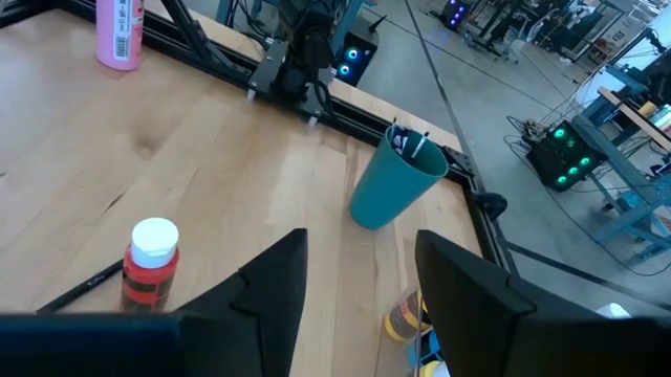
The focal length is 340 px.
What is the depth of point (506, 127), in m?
3.812
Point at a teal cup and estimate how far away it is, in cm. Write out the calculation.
Location: (396, 178)
Opposite edges: (367, 167), (420, 195)
Apparent size = √((420 - 367)² + (195 - 167)²) = 60 px
Actual size ≈ 7.0 cm
Depth = focal length × actual size / apparent size = 340 × 7.0 / 60 = 39.7 cm
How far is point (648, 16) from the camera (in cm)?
427.9
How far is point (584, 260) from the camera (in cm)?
247.2
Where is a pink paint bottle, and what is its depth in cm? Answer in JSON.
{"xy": [110, 22], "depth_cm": 40.8}
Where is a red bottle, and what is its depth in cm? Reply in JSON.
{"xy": [152, 251], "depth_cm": 21.1}
